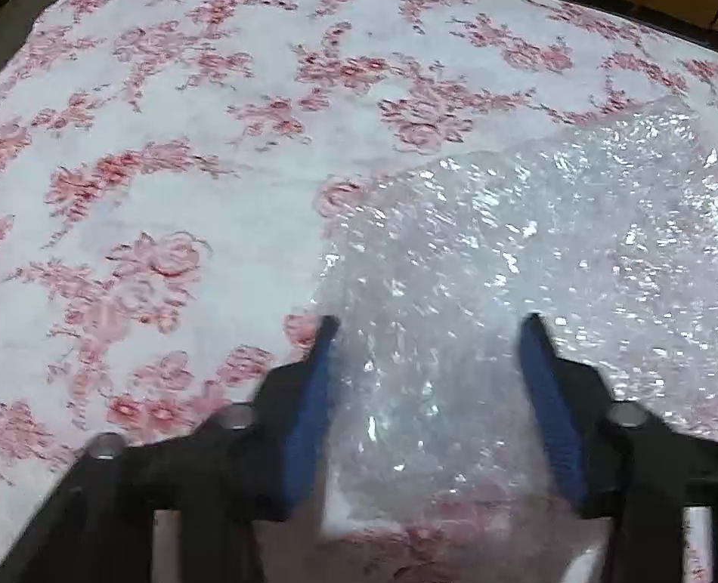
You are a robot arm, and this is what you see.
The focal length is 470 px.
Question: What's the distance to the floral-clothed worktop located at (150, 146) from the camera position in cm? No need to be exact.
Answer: 16

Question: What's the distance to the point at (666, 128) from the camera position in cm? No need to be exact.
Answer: 18

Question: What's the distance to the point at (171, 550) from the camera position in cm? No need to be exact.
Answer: 10

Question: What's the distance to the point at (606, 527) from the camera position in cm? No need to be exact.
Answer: 11

